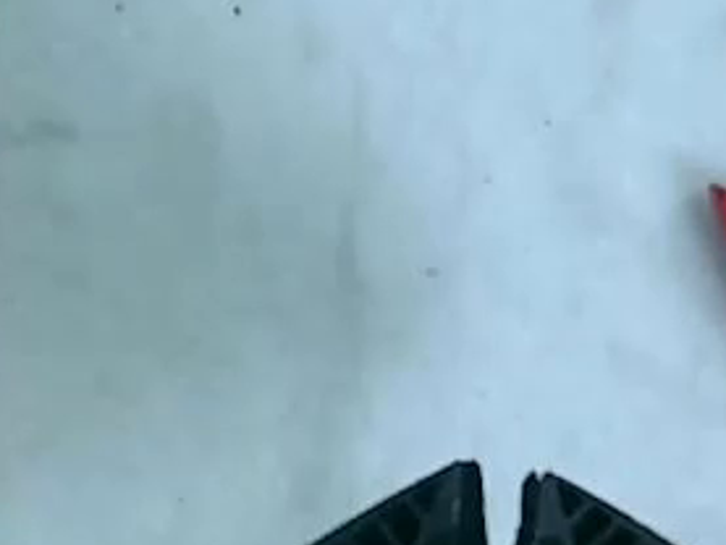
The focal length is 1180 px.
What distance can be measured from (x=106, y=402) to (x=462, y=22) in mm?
66

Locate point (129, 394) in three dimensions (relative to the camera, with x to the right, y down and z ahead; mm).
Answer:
(-29, 16, 157)

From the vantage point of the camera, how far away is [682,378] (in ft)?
0.479

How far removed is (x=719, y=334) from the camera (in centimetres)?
14.4

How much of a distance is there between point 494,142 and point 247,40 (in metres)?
0.032

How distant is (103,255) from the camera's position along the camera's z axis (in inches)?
6.06

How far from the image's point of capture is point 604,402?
14.8 cm

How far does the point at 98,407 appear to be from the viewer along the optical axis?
0.158 metres

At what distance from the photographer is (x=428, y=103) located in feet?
0.473

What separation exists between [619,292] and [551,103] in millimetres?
25

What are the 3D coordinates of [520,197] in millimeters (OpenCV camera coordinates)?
(19, -9, 145)

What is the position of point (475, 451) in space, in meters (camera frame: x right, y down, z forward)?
(0.014, 0.023, 0.152)

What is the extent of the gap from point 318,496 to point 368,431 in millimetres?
11

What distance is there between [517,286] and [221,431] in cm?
4.3

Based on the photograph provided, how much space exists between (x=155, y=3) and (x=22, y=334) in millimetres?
45

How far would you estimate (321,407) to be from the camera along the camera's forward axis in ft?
0.504

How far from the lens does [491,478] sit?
0.499 feet

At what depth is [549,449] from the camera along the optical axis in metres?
0.150
